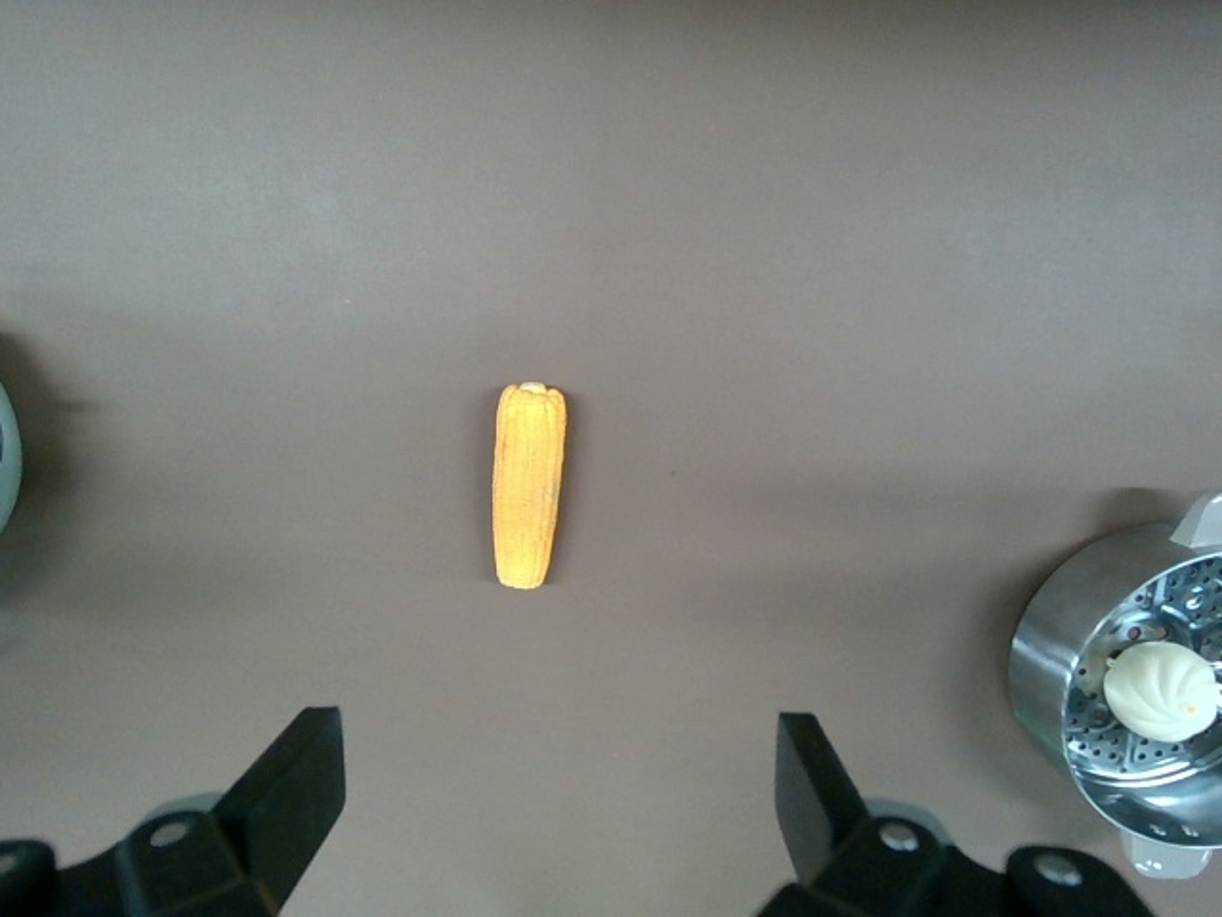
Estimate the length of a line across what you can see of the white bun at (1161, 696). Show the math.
Real span ≈ 7.9 cm
Endpoints: (1161, 642), (1161, 742)
Span in the image = 742 − 642 = 100 px
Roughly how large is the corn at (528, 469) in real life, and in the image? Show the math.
Real span ≈ 15.6 cm
Endpoints: (520, 589), (534, 383)
Span in the image = √((534 − 520)² + (589 − 383)²) = 206 px
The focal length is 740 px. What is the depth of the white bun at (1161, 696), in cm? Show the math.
Depth = focal length × real span / span in the image = 740 × 7.9 / 100 = 58.5 cm
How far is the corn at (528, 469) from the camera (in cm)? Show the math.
Depth = focal length × real span / span in the image = 740 × 15.6 / 206 = 56.0 cm
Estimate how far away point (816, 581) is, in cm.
60.1
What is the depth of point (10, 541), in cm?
58.5
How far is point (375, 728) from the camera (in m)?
0.619
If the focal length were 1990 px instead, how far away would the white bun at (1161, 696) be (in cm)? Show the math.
Depth = focal length × real span / span in the image = 1990 × 7.9 / 100 = 157.2 cm
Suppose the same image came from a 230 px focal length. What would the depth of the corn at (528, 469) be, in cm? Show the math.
Depth = focal length × real span / span in the image = 230 × 15.6 / 206 = 17.4 cm
